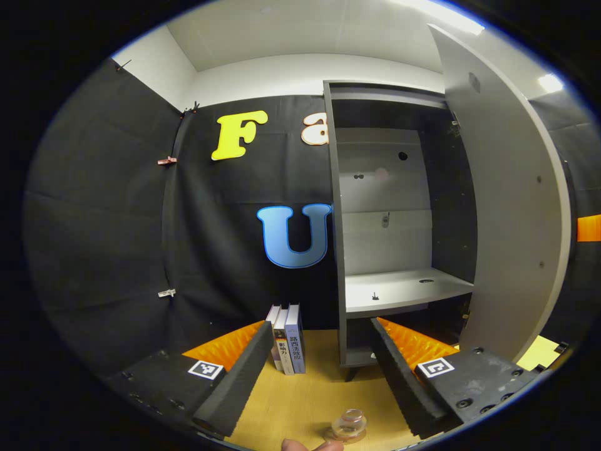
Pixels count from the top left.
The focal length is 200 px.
Q: I'd like the distance from the camera to pixel [205, 155]. I need it in inches. Round it.
A: 35
Q: Distance from pixel [417, 235] to pixel [355, 140] in inches? Round it.
A: 18
Q: the depth at the bare white shelf seen at [401, 291] in inches? Round it.
A: 17
